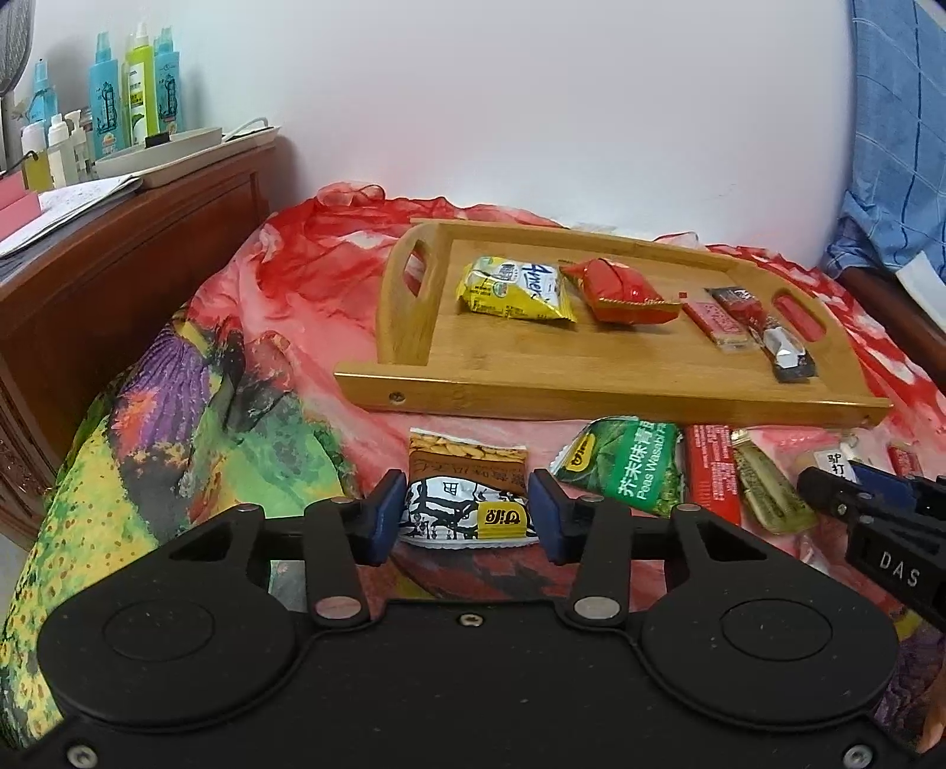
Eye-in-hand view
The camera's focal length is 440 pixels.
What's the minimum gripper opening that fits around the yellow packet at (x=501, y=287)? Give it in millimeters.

approximately 75 mm

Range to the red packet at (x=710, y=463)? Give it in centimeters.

approximately 18.9 cm

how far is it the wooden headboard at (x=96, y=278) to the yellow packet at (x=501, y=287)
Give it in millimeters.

approximately 319 mm

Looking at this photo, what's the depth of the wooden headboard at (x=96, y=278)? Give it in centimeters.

approximately 24.9 cm

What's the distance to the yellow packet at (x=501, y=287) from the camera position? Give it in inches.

approximately 11.5 in

